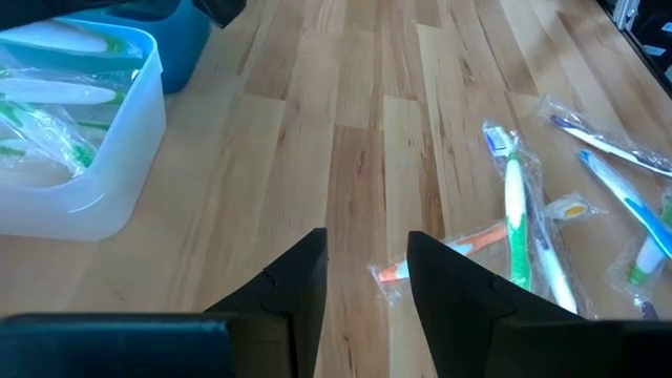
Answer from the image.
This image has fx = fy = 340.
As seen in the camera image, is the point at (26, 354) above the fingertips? no
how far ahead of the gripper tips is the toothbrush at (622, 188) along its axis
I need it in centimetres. 18.3
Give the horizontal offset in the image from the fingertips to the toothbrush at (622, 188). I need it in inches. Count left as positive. -9.4
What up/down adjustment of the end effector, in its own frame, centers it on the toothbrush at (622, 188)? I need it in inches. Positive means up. -1.7
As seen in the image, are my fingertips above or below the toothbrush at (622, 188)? below
